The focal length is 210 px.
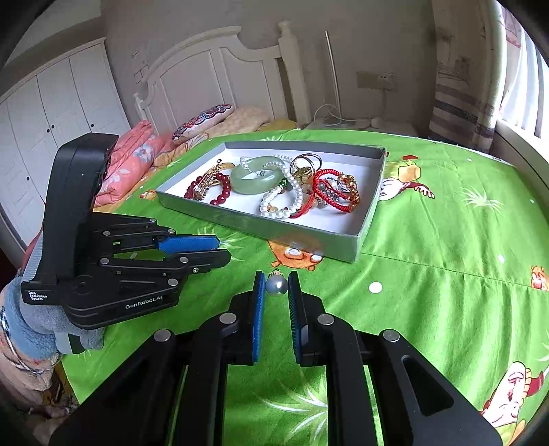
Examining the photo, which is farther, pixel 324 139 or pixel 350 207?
pixel 324 139

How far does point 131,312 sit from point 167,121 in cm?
179.7

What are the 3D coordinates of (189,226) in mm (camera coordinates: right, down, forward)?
(-108, 0, 249)

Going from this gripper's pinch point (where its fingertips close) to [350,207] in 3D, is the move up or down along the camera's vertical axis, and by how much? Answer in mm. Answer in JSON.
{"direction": "up", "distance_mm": 56}

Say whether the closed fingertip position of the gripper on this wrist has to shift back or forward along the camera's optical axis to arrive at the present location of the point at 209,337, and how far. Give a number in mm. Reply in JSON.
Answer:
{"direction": "back", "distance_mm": 65}

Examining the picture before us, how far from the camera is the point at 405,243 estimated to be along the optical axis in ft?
0.532

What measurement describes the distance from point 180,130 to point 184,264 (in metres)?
1.048

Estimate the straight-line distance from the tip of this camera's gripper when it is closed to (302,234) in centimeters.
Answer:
5.3

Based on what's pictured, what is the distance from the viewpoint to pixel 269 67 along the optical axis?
0.864 meters

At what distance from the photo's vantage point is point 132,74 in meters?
1.222

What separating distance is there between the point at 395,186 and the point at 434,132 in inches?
23.32

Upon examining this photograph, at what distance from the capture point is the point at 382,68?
673mm

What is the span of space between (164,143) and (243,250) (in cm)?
129.8

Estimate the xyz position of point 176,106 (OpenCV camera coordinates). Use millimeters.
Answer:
(-751, -909, 1278)

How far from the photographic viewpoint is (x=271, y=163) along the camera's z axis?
0.270 meters

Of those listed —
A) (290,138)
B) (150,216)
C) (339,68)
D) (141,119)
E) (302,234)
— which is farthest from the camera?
(141,119)

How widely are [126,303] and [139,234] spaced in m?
0.082

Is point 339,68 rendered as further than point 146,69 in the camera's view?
No

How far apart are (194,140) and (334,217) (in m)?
0.923

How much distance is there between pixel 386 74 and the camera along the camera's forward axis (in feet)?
2.240

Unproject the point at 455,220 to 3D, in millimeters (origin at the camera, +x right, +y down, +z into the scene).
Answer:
(188, -6, 163)

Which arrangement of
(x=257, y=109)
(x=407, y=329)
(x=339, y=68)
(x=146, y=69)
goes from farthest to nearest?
(x=146, y=69)
(x=257, y=109)
(x=339, y=68)
(x=407, y=329)

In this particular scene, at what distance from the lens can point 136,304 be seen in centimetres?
10.1

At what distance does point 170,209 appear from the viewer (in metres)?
0.291

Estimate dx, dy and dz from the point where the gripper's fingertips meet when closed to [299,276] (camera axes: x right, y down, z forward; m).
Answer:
(0.018, 0.003, 0.037)

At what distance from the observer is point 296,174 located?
0.253 meters
